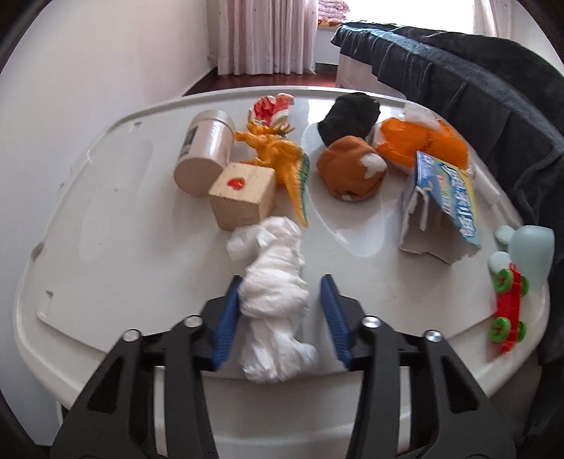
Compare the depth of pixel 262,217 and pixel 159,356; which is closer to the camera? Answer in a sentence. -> Comparing how far pixel 262,217 and pixel 159,356 are from the camera, the nearer is pixel 159,356.
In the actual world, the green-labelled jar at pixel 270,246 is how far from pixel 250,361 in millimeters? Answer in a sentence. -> I can't tell, because I don't see any green-labelled jar.
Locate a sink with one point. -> I can't see the sink here.
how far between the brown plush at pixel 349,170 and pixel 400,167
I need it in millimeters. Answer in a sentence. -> As the crow flies, the brown plush at pixel 349,170 to pixel 400,167 is 63 mm.
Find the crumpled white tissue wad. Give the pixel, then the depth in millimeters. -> 275,290, 91 mm
